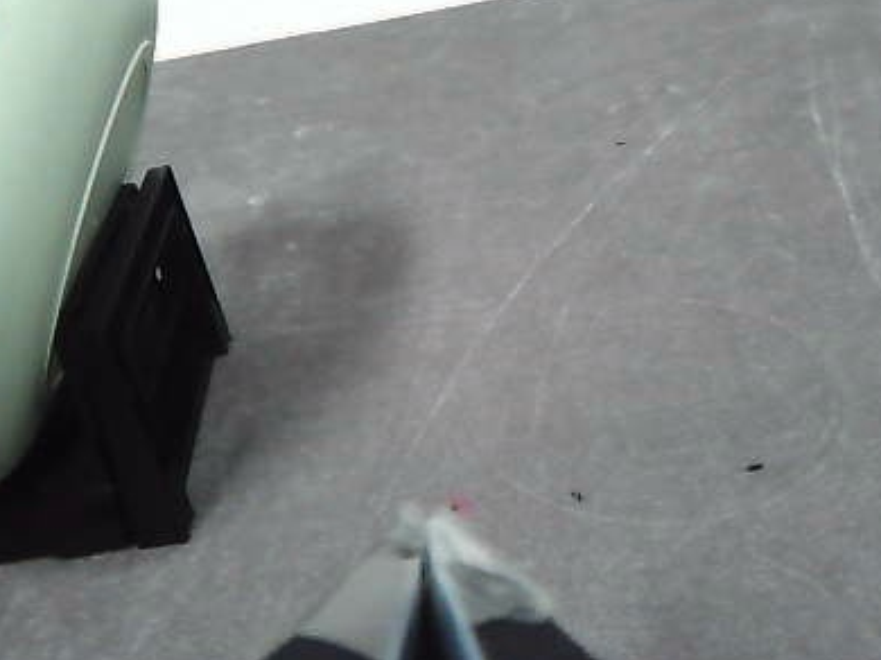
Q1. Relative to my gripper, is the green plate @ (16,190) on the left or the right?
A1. Left.

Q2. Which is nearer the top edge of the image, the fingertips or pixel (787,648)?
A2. The fingertips.

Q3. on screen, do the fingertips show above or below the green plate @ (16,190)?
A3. Below.

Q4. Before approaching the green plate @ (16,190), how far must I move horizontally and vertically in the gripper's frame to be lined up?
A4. 3.7 inches to the left, then 0.8 inches up.

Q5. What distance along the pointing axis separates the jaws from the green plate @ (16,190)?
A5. 4.5 inches.

